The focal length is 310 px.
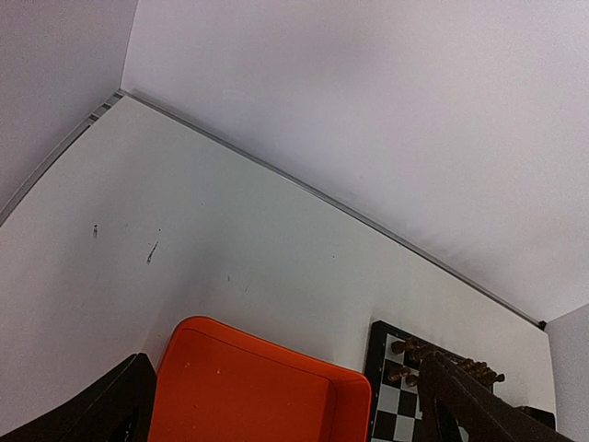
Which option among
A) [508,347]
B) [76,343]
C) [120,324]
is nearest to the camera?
[76,343]

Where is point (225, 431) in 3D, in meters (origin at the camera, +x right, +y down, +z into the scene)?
(-0.054, 0.190, 0.228)

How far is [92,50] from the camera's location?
27.7 centimetres

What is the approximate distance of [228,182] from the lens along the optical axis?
0.385 m

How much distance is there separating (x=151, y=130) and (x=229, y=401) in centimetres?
32.9

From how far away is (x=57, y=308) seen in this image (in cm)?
21.7

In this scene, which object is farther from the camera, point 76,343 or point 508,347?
point 508,347

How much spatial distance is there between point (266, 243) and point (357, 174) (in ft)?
0.573

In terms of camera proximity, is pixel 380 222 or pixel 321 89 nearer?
pixel 321 89

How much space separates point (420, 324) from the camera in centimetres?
40.9

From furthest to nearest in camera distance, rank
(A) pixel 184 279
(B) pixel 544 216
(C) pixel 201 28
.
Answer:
(B) pixel 544 216 → (C) pixel 201 28 → (A) pixel 184 279

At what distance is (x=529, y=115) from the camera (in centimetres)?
30.4

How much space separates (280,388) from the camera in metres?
0.273

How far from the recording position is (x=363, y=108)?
1.195ft

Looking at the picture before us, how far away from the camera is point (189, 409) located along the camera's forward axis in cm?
22.6

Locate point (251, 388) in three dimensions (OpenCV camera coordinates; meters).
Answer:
(-0.032, 0.161, 0.262)

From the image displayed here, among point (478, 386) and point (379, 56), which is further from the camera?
point (379, 56)

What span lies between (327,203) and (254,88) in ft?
0.625

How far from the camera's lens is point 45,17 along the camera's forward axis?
0.176m

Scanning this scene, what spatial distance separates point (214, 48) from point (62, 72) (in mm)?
182

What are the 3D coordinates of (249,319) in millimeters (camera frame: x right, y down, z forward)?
(-36, 104, 302)

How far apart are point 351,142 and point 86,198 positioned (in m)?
0.330

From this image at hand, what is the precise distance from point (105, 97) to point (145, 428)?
42.7cm

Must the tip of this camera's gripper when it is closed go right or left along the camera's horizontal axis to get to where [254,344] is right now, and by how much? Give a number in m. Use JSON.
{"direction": "left", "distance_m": 0.026}

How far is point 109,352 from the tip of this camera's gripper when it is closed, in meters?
0.208

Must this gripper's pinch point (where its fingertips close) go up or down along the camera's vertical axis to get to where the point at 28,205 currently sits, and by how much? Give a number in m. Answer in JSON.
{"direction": "up", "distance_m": 0.063}

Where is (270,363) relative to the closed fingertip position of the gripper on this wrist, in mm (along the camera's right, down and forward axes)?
(-15, 91, 189)
